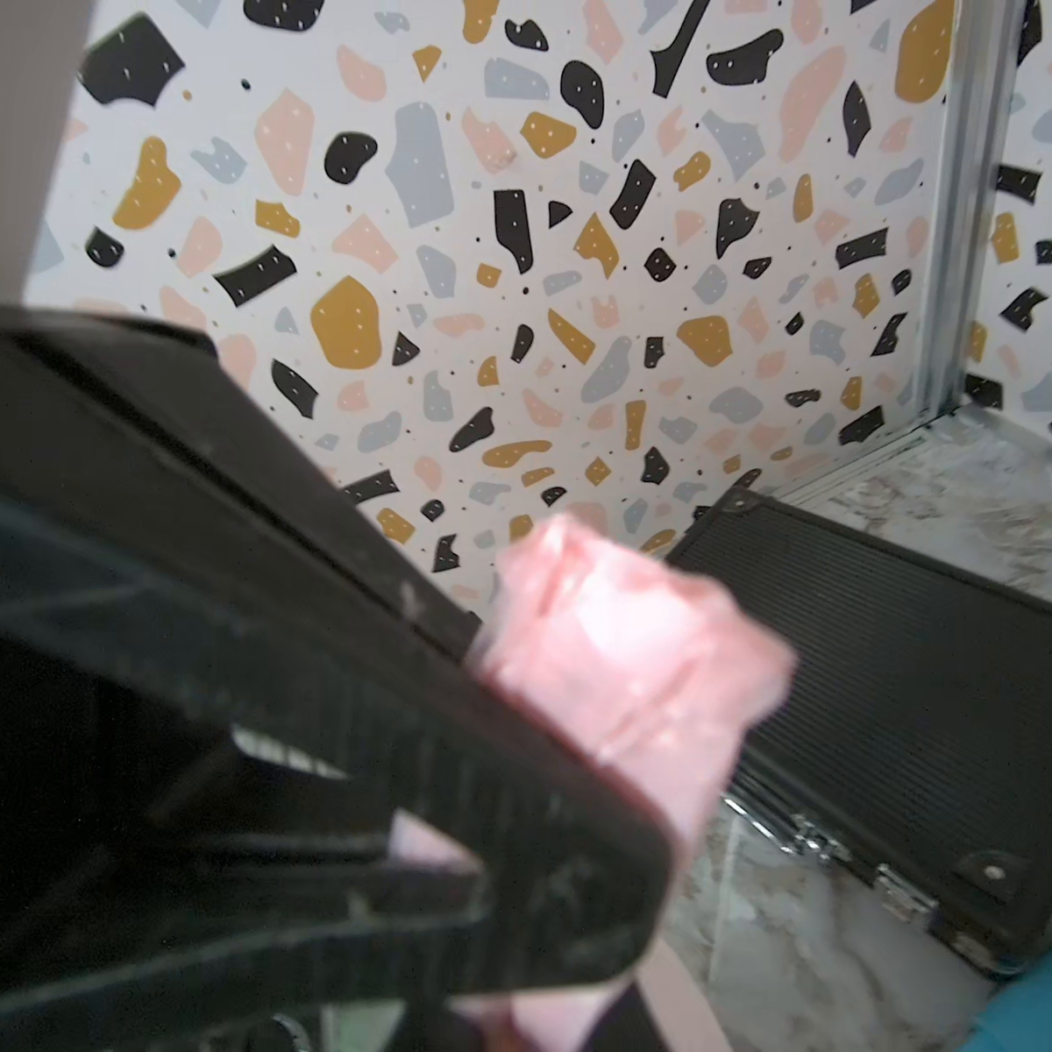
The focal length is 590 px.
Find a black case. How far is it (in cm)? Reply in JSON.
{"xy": [932, 764], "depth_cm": 33.9}
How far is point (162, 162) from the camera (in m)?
0.382
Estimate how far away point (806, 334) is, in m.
0.578
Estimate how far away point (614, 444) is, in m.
0.588
